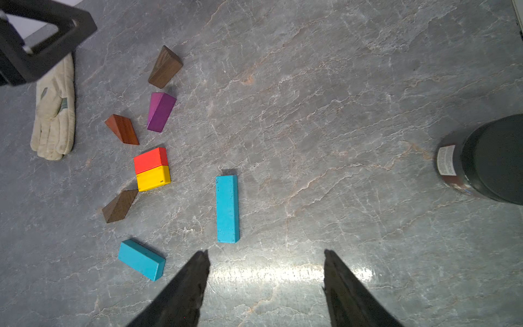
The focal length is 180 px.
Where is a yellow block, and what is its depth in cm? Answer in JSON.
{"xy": [155, 177], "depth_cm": 30.8}
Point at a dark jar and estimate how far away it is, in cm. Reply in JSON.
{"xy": [478, 164], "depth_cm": 15.5}
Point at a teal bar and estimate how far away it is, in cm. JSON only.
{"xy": [135, 256], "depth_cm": 31.2}
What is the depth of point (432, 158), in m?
0.213
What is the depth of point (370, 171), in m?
0.230
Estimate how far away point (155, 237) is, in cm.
31.8
